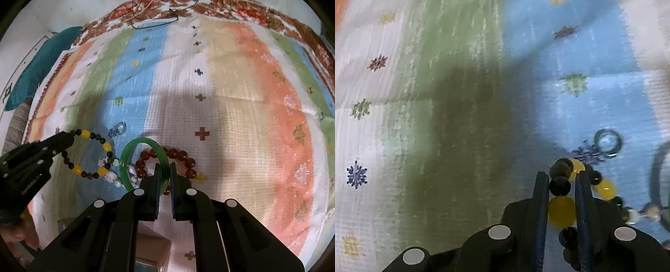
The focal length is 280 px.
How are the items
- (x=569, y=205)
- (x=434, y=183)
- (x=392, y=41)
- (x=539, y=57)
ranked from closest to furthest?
(x=569, y=205) → (x=434, y=183) → (x=539, y=57) → (x=392, y=41)

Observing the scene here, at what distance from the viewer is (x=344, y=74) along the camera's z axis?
257 mm

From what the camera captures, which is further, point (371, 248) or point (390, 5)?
point (390, 5)

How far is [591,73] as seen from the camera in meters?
0.214

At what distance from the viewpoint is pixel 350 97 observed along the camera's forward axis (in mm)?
242

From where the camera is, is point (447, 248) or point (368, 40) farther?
point (368, 40)

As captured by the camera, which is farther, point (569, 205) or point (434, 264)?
point (569, 205)

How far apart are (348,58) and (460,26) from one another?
13.3cm

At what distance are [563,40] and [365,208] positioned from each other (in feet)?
0.721

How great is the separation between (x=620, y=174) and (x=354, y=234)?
8.20 inches

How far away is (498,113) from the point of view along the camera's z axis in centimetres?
21.5

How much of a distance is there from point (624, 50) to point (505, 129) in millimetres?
125

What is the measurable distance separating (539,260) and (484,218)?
0.114 m

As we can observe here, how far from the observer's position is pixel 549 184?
4.67 inches

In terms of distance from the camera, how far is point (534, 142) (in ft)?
0.661

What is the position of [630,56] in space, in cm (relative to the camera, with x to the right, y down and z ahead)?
(10.9, -6.8, 21.4)

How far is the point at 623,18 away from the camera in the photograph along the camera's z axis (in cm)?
23.2

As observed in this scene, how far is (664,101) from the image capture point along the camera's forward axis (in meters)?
0.194

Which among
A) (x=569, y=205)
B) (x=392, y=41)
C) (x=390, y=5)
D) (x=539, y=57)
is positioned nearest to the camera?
(x=569, y=205)

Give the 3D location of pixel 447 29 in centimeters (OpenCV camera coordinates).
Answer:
(-5.8, -10.3, 25.9)

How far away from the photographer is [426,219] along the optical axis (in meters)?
0.189

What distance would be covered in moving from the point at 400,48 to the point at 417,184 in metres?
0.140

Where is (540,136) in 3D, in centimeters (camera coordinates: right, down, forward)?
(2.8, 0.0, 20.3)
